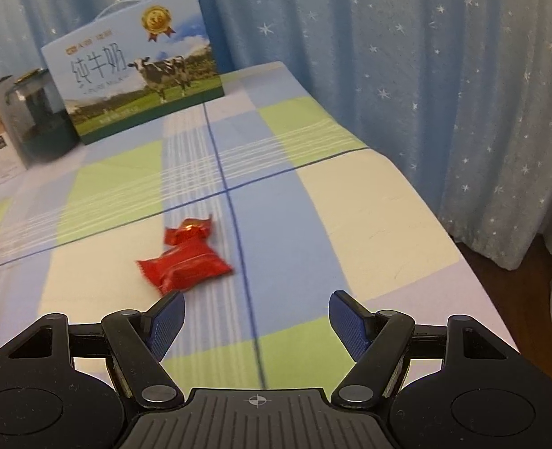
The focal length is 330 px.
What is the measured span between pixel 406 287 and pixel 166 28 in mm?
487

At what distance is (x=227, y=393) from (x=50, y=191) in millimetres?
511

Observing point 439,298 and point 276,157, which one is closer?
point 439,298

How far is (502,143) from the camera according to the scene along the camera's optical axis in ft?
2.598

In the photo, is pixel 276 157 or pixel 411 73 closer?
pixel 276 157

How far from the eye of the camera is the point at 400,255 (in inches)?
10.13

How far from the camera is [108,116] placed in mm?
503

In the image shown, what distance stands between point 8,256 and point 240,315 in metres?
0.337

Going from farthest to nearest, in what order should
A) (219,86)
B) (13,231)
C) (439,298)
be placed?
(219,86) > (13,231) > (439,298)

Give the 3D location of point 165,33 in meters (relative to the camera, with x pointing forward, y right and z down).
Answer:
(0.446, -0.170, -0.300)

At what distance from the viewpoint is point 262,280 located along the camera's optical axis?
265 millimetres

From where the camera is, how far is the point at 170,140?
463 millimetres

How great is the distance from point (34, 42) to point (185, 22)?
546mm

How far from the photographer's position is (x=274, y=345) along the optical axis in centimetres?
22.3

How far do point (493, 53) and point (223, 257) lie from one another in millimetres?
830

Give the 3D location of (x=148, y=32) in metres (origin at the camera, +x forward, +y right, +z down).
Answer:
(0.437, -0.196, -0.300)

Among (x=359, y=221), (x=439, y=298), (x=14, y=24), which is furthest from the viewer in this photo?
(x=14, y=24)

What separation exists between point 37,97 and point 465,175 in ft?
3.684

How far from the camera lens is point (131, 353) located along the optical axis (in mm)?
70

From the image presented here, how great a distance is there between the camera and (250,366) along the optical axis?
8.44 inches

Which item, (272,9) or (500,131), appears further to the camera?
(500,131)

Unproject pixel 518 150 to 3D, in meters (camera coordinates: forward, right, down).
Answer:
(0.757, 0.694, -0.201)

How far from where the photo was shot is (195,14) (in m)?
0.439
